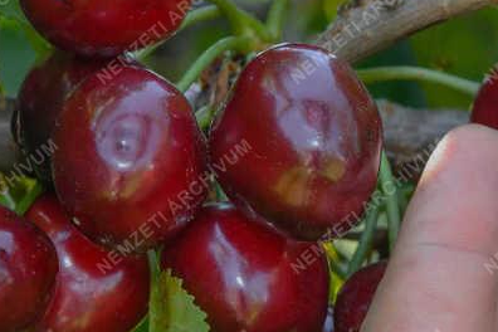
Measured in 3D, the distance from the spot at pixel x=269, y=179 to the cluster of cherries @ x=152, y=198 is 15 mm.
The spot at pixel x=93, y=242 sits 253 mm from the camera.
From the look of it, the cherry @ x=299, y=141 is 240 mm from the camera.
Seen from the camera, the cluster of cherries @ x=152, y=198 lies at a depth of 244 mm.
